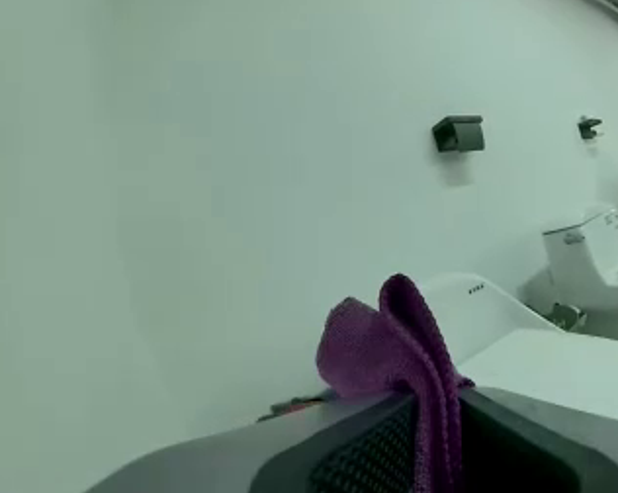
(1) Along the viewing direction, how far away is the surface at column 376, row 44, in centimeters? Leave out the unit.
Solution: 100.7
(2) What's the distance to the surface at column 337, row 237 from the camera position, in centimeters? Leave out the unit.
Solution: 93.1
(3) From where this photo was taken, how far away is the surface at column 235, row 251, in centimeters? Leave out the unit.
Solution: 88.8
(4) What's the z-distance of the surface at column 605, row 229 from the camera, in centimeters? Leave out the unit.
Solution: 73.2
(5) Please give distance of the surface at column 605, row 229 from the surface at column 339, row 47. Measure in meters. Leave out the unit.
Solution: 1.238
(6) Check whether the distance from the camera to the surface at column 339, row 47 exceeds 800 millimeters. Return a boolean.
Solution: True
